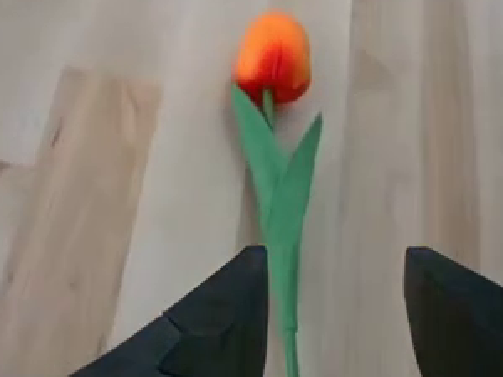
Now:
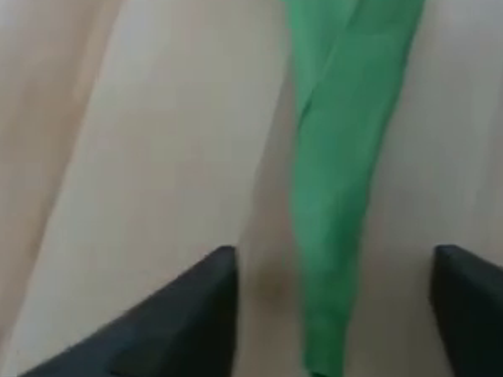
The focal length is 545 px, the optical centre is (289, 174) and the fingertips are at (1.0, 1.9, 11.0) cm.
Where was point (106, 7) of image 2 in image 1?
[139, 156]
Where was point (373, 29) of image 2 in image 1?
[294, 175]
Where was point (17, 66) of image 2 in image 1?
[87, 188]
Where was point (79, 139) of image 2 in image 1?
[134, 229]
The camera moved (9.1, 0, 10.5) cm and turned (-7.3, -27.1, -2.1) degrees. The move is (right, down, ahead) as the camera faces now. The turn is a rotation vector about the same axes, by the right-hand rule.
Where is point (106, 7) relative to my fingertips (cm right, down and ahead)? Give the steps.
Match in image 1: (139, 156)
Lens distortion: small
Without the rotation = (139, 156) rotated by (7.3, 27.1, 2.1) degrees = (404, 85)
Disparity in x = 404 - 106 = 298 px
Pixels from centre = 404 - 289 = 115 px
Depth = (focal length × move right - pixels from centre × move ahead) / disparity = (545 × 9.1 - 115 × 10.5) / 298 = (4959.5 - 1207.5) / 298 = 3752 / 298 = 12.6 cm
Right of the camera = (x - centre x) × depth / focal length = (106 - 289) × 12.6 / 545 = -4.2 cm
Down from the camera = (y - centre y) × depth / focal length = (7 - 174) × 12.6 / 545 = -3.9 cm
Offset = (right, down, depth) - fingertips = (-4.2, -3.9, 12.6) - (1.0, 1.9, 11.0) = (-5.2, -5.8, 1.6) cm
Between the fingers? no
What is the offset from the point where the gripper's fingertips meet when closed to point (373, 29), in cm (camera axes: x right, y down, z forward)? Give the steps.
Match in image 1: (294, 175)
Lens distortion: small
Without the rotation = (294, 175) rotated by (7.3, 27.1, 2.1) degrees = (577, 105)
Disparity in x = 577 - 373 = 204 px
Pixels from centre = 577 - 289 = 288 px
Depth = (focal length × move right - pixels from centre × move ahead) / disparity = (545 × 9.1 - 288 × 10.5) / 204 = (4959.5 - 3024) / 204 = 1935.5 / 204 = 9.5 cm
Right of the camera = (x - centre x) × depth / focal length = (373 - 289) × 9.5 / 545 = 1.5 cm
Down from the camera = (y - centre y) × depth / focal length = (29 - 174) × 9.5 / 545 = -2.5 cm
Offset = (right, down, depth) - fingertips = (1.5, -2.5, 9.5) - (1.0, 1.9, 11.0) = (0.5, -4.4, -1.5) cm
Between the fingers? no
